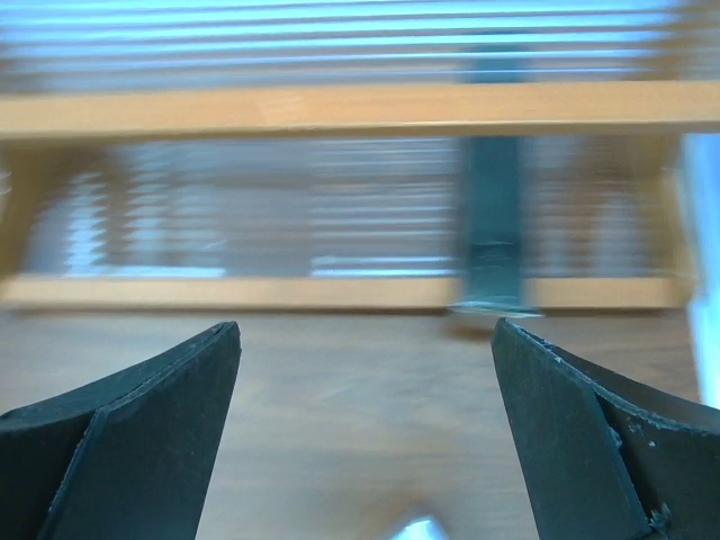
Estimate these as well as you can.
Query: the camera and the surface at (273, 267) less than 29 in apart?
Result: yep
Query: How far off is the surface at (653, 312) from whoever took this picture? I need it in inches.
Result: approximately 12.1 in
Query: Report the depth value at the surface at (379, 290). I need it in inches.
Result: approximately 11.7 in
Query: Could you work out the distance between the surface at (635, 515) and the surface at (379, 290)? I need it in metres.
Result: approximately 0.232 m
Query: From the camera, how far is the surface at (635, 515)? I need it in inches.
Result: approximately 2.8 in
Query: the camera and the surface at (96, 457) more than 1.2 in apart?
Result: yep
